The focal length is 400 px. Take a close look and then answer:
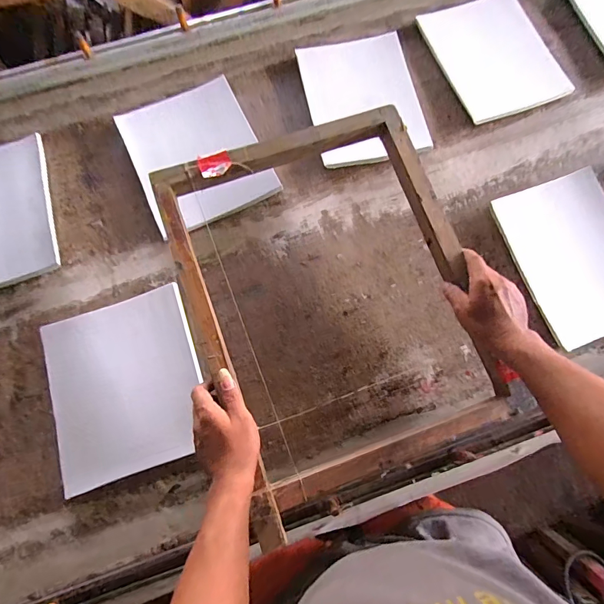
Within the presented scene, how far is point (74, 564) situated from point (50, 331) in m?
0.326

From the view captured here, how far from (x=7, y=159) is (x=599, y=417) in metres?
0.929

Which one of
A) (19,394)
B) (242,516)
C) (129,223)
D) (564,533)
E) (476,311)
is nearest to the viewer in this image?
(242,516)

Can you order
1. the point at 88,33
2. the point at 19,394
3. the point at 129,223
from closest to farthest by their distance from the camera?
the point at 19,394, the point at 129,223, the point at 88,33

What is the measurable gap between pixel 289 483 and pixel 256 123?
2.007 ft

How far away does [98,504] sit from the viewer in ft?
1.863

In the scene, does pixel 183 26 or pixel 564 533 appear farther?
pixel 564 533

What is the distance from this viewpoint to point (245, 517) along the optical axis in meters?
0.445

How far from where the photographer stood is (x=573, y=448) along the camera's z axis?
0.417 metres

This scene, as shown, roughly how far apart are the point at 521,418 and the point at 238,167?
1.789 ft

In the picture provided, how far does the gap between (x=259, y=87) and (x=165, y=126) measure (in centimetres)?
19.6

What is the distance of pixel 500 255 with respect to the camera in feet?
2.234

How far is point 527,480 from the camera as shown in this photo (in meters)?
1.205

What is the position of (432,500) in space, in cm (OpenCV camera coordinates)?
(21.2, 32.1, 65.0)

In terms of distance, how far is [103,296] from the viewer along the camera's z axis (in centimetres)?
65.6

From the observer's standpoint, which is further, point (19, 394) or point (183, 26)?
point (183, 26)

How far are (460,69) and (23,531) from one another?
1042 millimetres

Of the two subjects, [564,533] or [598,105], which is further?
[564,533]

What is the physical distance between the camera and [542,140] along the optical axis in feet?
2.368

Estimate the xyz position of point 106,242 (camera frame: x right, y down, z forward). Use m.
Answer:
(-0.333, -0.101, 0.684)

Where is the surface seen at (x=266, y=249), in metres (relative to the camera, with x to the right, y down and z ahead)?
(-0.059, -0.089, 0.681)

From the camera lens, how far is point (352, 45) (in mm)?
760

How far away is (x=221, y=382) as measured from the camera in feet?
1.729
